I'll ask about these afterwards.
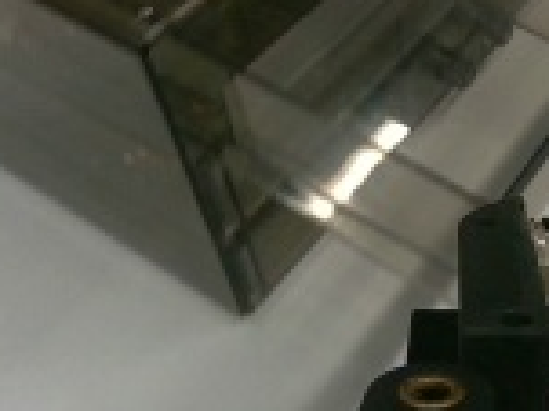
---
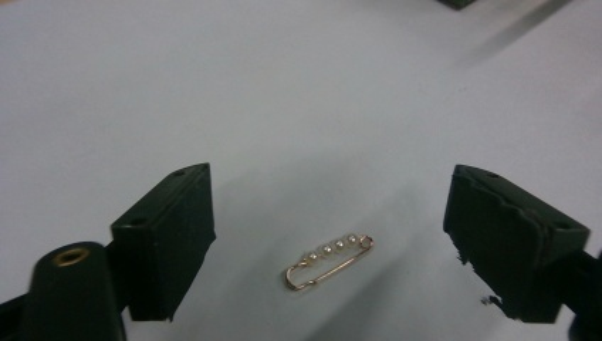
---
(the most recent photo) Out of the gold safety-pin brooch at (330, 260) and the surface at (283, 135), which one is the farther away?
surface at (283, 135)
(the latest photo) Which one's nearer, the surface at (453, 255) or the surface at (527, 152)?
surface at (453, 255)
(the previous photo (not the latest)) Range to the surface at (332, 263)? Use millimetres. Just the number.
247
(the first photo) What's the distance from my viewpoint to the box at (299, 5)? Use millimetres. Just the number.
185
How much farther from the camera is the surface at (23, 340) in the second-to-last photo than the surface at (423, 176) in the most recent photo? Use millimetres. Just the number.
101
